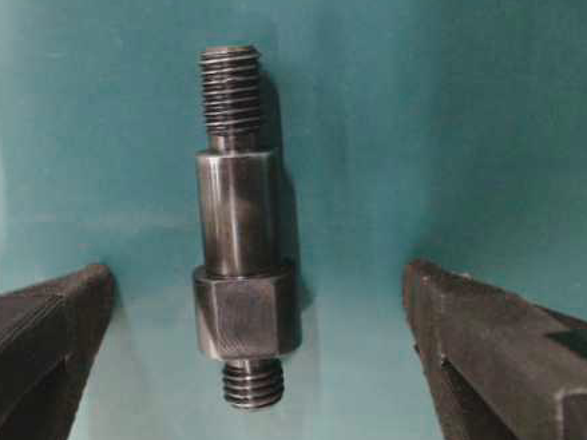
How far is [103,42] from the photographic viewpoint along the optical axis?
15.3 centimetres

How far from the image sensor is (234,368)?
0.513 feet

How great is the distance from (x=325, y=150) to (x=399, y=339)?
0.04 meters

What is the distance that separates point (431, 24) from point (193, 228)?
56 millimetres

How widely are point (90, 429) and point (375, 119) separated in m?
0.08

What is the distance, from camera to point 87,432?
0.564 ft

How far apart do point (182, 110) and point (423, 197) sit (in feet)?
0.15

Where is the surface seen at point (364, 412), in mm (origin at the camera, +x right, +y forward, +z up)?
(14, 173, -39)

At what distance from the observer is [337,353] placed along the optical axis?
0.557 feet

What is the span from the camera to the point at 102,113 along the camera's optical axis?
156mm

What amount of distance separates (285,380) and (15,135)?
0.226ft

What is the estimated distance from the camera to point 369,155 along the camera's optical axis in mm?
160

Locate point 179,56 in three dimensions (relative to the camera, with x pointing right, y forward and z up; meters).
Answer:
(-0.020, 0.154, 0.029)

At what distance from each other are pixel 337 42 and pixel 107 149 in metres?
0.05

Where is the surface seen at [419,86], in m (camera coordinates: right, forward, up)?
(0.023, 0.158, 0.024)

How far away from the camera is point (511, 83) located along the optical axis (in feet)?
0.52

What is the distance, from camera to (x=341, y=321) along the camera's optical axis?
168 millimetres

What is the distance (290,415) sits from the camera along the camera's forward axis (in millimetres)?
173
